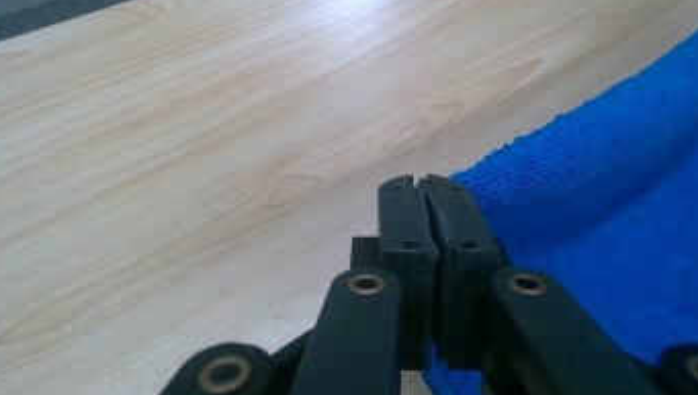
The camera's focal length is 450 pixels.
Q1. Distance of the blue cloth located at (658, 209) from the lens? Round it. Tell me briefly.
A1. About 0.21 meters from the camera.

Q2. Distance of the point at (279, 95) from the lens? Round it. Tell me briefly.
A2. About 0.26 meters from the camera.

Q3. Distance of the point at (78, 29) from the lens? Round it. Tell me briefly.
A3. About 0.29 meters from the camera.

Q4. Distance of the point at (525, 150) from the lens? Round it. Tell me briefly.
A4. About 0.14 meters from the camera.

